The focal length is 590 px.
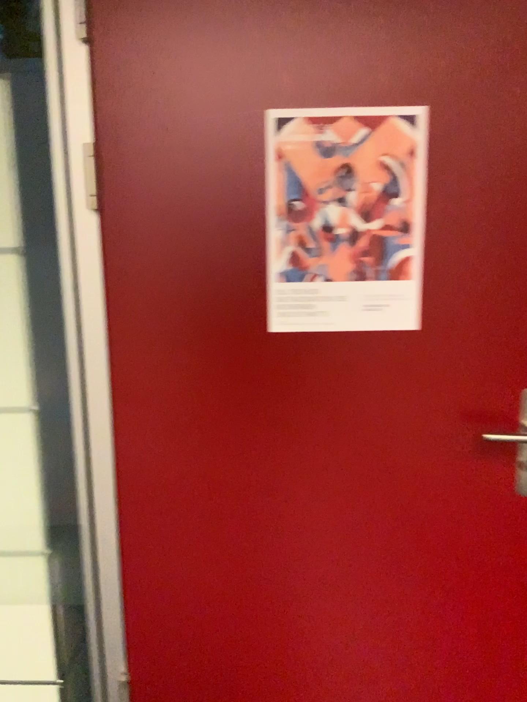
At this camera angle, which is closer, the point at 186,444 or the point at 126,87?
the point at 126,87

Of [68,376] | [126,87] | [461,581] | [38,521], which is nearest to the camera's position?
[126,87]

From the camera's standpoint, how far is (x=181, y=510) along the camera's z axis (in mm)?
1251

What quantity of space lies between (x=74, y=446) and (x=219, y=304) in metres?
0.43

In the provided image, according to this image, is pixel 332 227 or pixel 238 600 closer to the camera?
pixel 332 227

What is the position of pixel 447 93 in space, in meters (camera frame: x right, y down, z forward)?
(0.34, -0.47, 1.09)

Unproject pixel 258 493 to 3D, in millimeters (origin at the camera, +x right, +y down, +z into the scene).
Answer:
(-9, 319, 1246)

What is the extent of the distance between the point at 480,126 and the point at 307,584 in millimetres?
1003

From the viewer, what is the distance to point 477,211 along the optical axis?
1127 millimetres

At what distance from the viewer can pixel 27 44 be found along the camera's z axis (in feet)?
4.74

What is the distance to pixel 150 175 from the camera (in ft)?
3.66

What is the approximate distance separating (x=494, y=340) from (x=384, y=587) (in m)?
0.59

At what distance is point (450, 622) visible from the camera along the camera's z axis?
1.30m

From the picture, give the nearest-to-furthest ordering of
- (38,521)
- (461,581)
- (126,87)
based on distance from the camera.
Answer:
(126,87) < (461,581) < (38,521)

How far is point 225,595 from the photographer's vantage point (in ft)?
4.22

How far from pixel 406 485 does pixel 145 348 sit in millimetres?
617

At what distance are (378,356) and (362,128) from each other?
17.3 inches

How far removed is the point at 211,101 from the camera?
3.57 feet

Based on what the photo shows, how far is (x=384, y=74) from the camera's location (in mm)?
1093

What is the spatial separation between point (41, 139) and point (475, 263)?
213 centimetres

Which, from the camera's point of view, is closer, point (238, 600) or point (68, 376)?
point (68, 376)

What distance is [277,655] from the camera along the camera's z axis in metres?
1.31

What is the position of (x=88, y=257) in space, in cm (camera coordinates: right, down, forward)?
(-34, -17, 114)
